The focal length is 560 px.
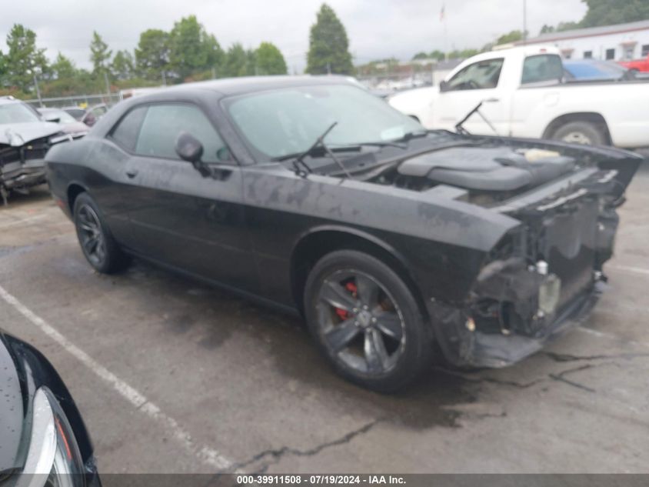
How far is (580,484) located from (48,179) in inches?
207

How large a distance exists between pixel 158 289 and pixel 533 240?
321 cm

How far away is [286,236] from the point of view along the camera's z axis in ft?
10.4

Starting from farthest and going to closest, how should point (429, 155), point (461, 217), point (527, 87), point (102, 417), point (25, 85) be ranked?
point (25, 85)
point (527, 87)
point (429, 155)
point (102, 417)
point (461, 217)

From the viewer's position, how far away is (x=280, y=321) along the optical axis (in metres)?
3.98

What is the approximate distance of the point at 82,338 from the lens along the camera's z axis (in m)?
3.96

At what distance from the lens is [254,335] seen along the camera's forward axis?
12.4 ft

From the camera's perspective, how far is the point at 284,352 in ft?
11.6

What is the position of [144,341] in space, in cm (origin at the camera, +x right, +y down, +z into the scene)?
(-123, 67, 384)

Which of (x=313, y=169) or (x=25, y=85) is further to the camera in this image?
(x=25, y=85)

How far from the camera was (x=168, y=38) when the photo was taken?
6407 centimetres

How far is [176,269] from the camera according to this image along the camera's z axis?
422 cm

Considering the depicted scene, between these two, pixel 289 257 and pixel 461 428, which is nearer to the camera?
pixel 461 428

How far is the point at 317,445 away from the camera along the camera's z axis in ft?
8.71

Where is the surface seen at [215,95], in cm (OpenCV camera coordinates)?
(-72, -98, 374)

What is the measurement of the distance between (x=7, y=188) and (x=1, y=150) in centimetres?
61

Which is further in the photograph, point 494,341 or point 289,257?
point 289,257

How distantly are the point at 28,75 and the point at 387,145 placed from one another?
126 feet

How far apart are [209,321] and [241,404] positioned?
3.73 ft

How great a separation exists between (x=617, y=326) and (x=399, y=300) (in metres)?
1.73

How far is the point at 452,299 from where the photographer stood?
255 cm

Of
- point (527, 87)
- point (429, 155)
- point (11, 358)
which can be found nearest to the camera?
point (11, 358)

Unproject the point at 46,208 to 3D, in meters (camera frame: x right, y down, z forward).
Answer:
(-4.29, -0.53, 8.67)
